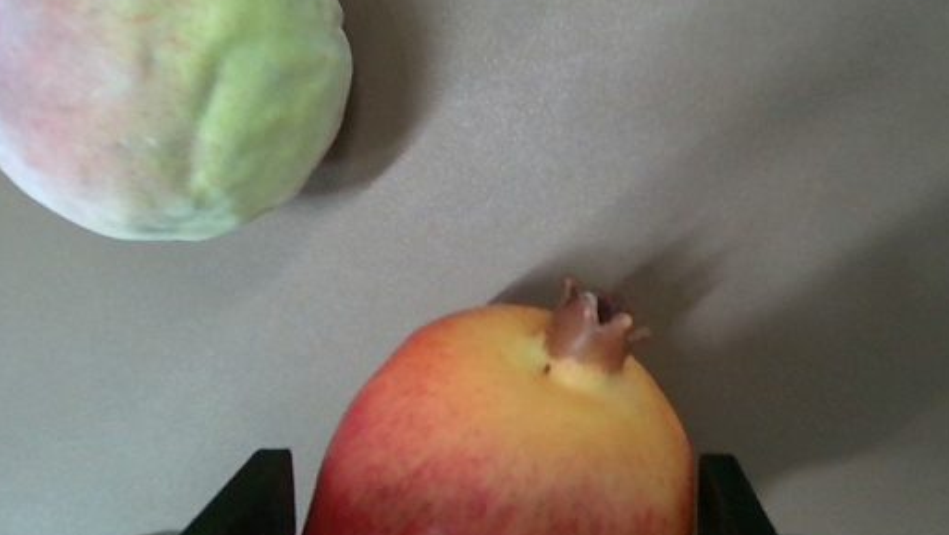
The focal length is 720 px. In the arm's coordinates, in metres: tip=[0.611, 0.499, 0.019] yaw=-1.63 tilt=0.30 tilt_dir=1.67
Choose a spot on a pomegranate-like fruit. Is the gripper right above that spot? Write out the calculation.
Pomegranate-like fruit: pixel (502, 495)
Where the gripper would land: (503, 470)
Error right in the picture: about 0.016 m
Error up in the picture: about 0.021 m (measured parallel to the ground, though from here the point appears below the landing spot)
Picture right, in the arm's axes = (cos(yaw), sin(yaw)) = (cos(-1.63), sin(-1.63)) = (-0.059, -0.998)
Picture up, in the arm's axes = (-sin(yaw), cos(yaw)) = (0.998, -0.059)
Move = error right * picture right + error up * picture up = 0.016 * (-0.059, -0.998) + 0.021 * (0.998, -0.059) = (0.020, -0.017) m
Target = tip + move = (0.611, 0.499) + (0.020, -0.017) = (0.631, 0.482) m
Length of the move = sqrt(0.020^2 + (-0.017)^2) = 0.026 m
Lined up (within 0.02 m)? 0.026 >= 0.02, so no
